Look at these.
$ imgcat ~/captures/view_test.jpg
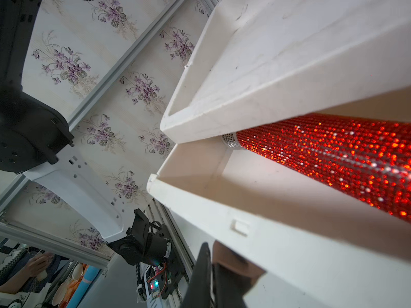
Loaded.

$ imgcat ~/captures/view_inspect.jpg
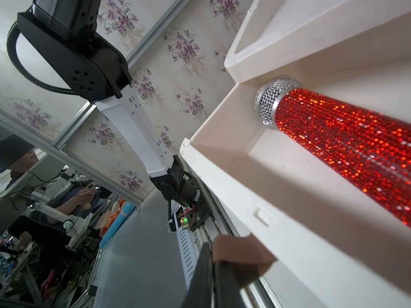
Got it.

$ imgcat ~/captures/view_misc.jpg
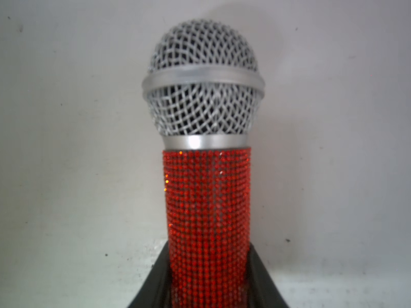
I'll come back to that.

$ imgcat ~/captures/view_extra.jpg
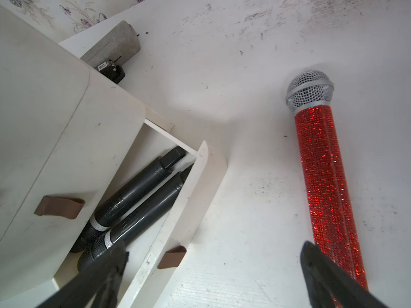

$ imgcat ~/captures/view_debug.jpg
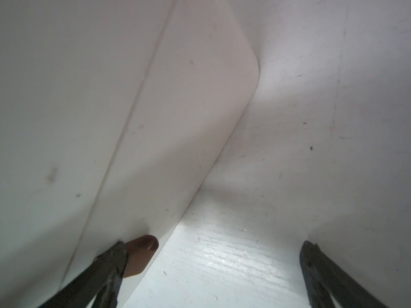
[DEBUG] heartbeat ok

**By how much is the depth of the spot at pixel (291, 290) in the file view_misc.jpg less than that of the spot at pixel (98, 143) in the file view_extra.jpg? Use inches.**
4.0 inches

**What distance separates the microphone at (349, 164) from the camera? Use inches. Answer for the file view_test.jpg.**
3.2 inches

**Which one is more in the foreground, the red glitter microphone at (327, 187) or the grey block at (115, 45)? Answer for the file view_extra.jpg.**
the red glitter microphone

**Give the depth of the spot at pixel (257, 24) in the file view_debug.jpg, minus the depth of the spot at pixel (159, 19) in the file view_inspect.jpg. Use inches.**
-19.4 inches

